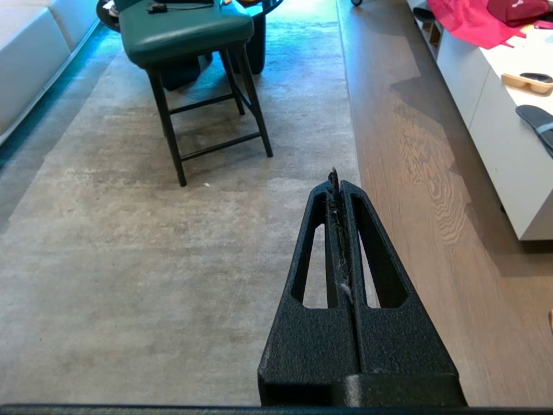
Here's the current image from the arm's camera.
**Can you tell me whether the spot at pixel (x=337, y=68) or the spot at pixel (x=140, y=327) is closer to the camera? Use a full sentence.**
In the depth comparison of the spot at pixel (x=337, y=68) and the spot at pixel (x=140, y=327), the closer one is the spot at pixel (x=140, y=327).

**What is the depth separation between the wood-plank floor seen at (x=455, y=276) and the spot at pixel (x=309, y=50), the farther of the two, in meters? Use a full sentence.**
In this image, the spot at pixel (x=309, y=50) is behind the wood-plank floor seen at (x=455, y=276) by roughly 1.11 m.

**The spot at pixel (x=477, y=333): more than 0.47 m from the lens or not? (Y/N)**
Y

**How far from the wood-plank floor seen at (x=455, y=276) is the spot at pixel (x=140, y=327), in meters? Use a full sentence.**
Measured in 3D, the distance from the spot at pixel (x=140, y=327) to the wood-plank floor seen at (x=455, y=276) is 1.04 m.

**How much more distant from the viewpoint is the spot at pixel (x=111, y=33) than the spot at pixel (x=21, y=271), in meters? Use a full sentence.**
The front-to-back separation from the spot at pixel (x=21, y=271) back to the spot at pixel (x=111, y=33) is 1.31 m.

